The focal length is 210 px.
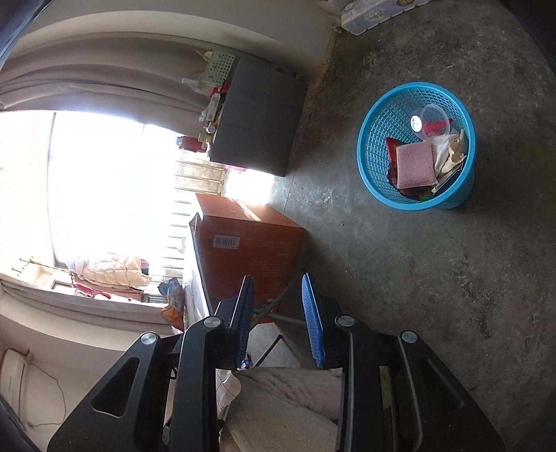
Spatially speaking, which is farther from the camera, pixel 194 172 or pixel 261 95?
pixel 194 172

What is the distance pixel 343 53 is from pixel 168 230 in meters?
2.390

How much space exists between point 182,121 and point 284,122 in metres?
0.608

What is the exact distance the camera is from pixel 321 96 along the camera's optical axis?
2.861ft

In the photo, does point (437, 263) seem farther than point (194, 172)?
No

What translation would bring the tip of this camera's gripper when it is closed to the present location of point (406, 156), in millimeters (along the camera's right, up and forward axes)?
(263, 184, 229)

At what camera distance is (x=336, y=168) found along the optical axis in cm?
76.4

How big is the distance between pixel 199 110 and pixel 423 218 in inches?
49.49

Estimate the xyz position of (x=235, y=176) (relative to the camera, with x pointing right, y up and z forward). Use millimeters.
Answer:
(-385, 505, 1968)

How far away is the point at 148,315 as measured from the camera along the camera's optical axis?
1.353 metres

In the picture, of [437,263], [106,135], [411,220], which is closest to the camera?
[437,263]

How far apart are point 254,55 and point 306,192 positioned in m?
0.800

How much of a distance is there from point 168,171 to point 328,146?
1.862m

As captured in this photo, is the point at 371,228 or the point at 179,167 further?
the point at 179,167

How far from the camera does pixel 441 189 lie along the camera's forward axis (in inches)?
12.47

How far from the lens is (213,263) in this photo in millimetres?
801

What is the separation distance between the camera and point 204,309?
30.9 centimetres

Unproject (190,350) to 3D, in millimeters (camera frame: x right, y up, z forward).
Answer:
(-29, -41, 61)

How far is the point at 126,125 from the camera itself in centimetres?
165.3

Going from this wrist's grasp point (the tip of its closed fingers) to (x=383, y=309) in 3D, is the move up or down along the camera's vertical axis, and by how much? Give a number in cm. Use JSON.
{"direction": "down", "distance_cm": 18.9}

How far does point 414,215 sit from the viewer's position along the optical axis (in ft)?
1.557

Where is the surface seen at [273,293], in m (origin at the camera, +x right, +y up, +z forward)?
(-0.013, -0.301, 0.979)

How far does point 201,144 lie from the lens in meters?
1.088

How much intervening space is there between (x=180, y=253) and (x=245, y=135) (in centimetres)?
200.2

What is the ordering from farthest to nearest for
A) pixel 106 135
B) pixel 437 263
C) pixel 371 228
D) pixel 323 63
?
pixel 106 135 > pixel 323 63 > pixel 371 228 > pixel 437 263

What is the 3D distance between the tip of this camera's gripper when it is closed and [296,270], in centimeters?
81.9

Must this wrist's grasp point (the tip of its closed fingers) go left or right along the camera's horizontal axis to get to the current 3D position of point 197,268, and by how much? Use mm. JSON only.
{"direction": "left", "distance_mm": 157}
